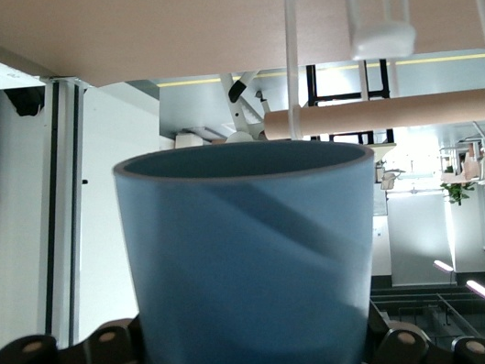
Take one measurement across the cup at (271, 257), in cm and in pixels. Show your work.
Physical size ≈ 6.7 cm
Endpoints: (128, 257), (370, 257)
Size in the image = 370 − 128 = 242 px
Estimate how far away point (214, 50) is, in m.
0.471
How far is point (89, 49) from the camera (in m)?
0.445
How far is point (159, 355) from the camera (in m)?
0.096
